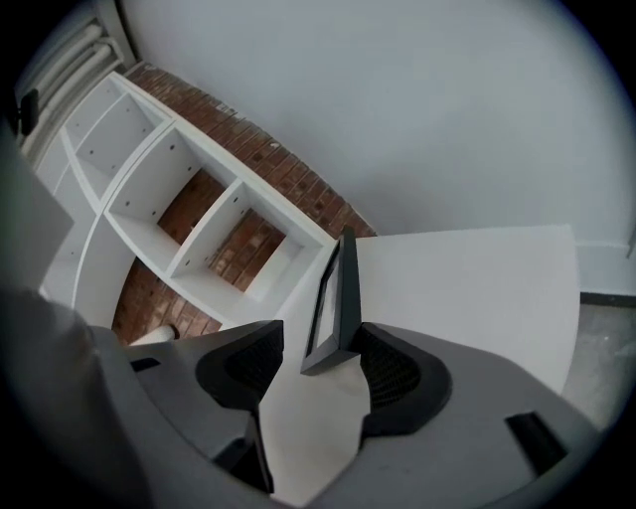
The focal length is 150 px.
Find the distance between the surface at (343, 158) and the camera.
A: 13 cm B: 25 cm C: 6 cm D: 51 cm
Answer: D
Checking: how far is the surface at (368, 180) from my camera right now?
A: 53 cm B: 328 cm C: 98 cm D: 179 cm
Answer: A
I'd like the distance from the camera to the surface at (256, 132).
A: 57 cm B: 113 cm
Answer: A
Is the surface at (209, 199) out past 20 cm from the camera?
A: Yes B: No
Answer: A
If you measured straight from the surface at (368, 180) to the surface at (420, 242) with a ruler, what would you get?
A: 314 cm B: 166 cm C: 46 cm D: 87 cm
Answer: C
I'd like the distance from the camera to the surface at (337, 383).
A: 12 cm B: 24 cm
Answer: A
